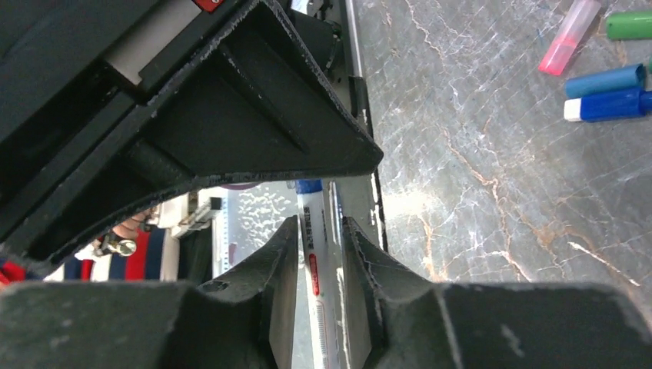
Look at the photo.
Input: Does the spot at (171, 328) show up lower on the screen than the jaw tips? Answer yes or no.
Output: Yes.
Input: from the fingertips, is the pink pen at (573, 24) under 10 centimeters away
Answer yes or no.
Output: No.
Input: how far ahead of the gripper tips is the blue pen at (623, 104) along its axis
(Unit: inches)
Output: 2.1 inches.
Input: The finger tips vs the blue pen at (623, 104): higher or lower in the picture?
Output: Lower.
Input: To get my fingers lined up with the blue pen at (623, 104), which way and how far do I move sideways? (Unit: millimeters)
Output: 149 millimeters to the right.
